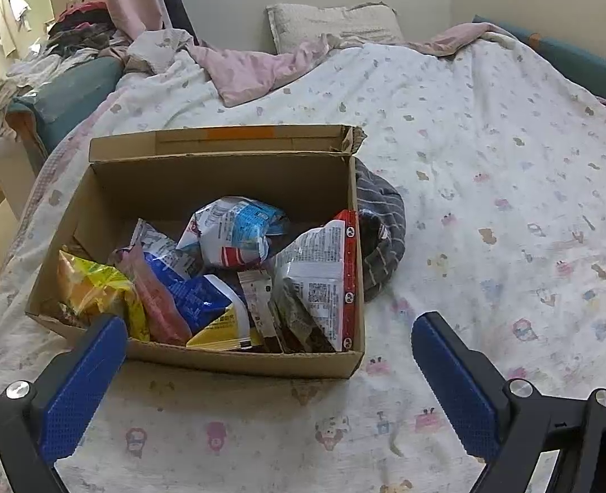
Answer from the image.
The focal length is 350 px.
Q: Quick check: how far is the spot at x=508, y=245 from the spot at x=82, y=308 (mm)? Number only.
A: 446
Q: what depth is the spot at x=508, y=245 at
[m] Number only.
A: 0.365
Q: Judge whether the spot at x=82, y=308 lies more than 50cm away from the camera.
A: no
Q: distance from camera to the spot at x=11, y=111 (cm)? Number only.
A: 40.4
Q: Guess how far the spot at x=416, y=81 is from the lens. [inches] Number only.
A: 31.8
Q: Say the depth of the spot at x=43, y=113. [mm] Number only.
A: 455
